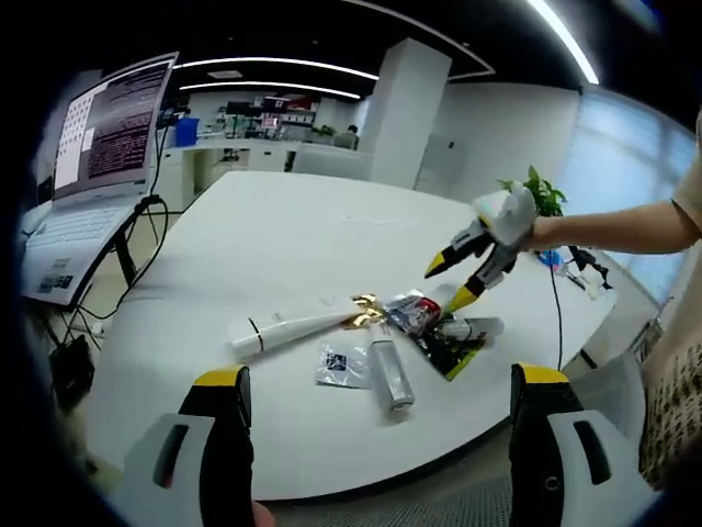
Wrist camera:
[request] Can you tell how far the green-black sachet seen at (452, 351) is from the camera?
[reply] Maybe 30.4 centimetres.
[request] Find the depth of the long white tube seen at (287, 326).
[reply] It's about 25.0 centimetres away.
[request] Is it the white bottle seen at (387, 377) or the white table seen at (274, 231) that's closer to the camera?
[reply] The white bottle is closer to the camera.
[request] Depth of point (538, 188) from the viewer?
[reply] Close to 85.7 centimetres.
